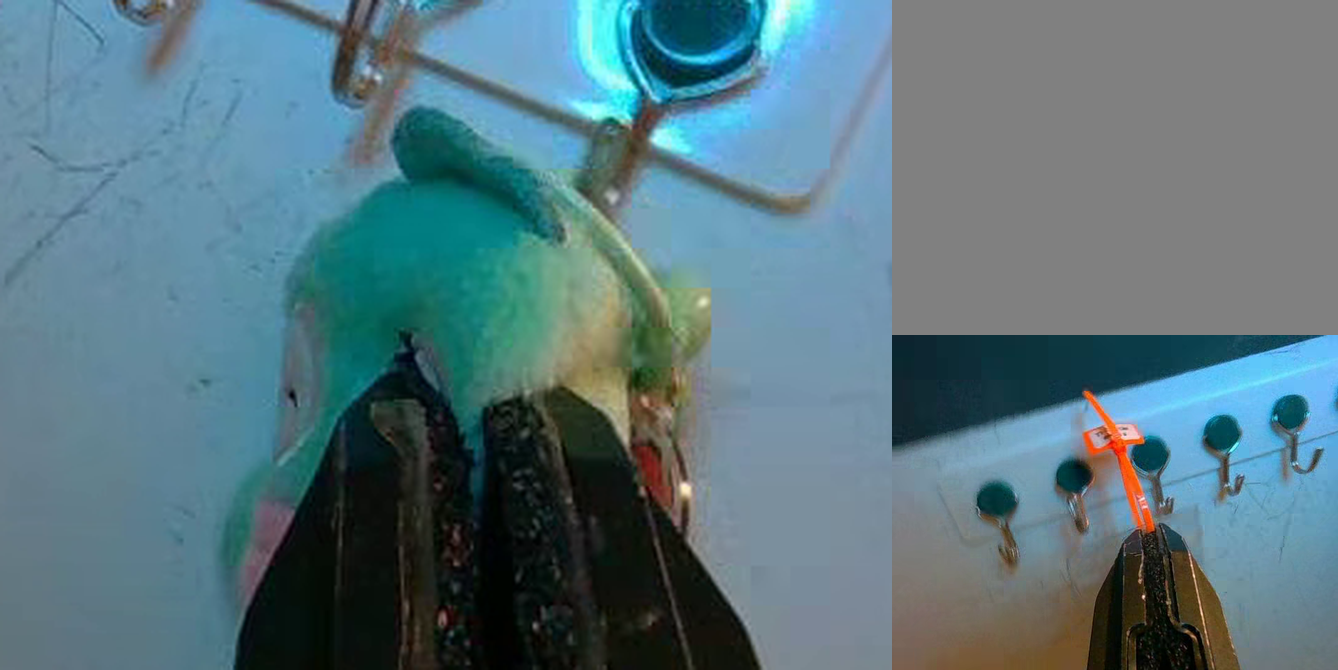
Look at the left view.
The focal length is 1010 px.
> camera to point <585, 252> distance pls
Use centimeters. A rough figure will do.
About 11 cm.
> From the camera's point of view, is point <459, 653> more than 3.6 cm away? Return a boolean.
True
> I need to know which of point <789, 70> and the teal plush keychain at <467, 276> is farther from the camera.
Point <789, 70>.
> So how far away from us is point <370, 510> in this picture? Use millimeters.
About 79 mm.
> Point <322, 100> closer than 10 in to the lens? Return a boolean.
True
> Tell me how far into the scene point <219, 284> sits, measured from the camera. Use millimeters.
About 171 mm.
